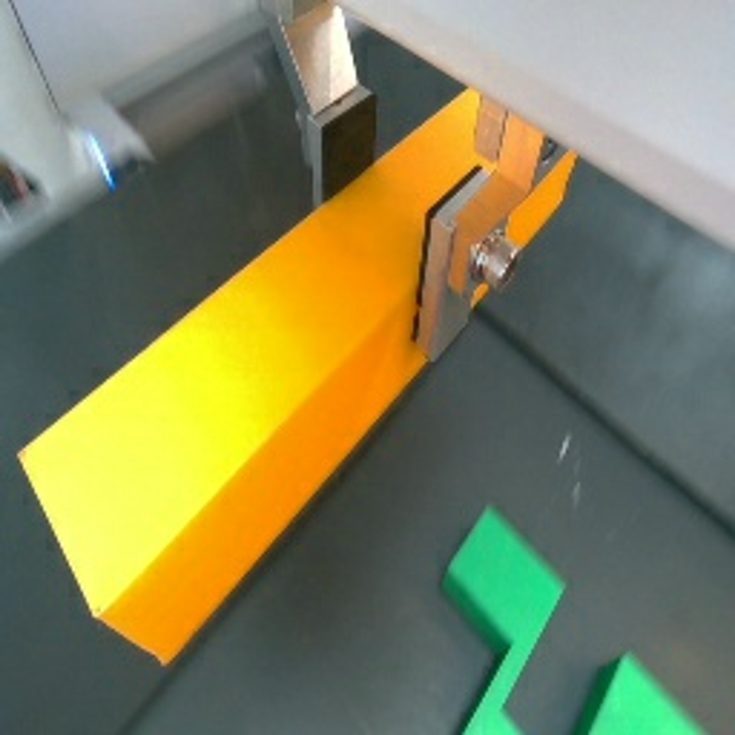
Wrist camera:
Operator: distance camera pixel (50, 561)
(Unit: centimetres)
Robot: Around 24.3cm.
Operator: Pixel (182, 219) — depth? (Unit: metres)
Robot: Depth: 0.275m.
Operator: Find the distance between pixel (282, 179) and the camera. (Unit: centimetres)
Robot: Looks like 31.1cm.
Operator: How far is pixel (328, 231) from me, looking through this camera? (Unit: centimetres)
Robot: I'd estimate 14.8cm.
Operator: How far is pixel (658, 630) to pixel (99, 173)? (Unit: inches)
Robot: 20.1in
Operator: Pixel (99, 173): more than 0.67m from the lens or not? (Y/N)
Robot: N
